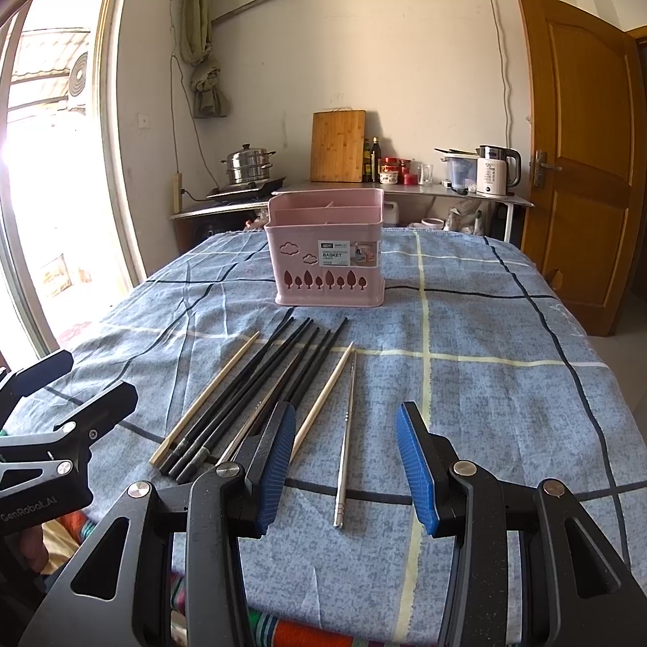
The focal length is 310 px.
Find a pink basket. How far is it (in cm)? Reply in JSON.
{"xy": [324, 237], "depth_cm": 35.6}
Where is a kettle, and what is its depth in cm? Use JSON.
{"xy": [493, 180], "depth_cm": 109.5}
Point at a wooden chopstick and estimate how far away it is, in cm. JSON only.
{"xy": [169, 439], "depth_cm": 22.0}
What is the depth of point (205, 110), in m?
1.402
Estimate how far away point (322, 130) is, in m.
1.476
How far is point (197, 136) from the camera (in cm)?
144.1
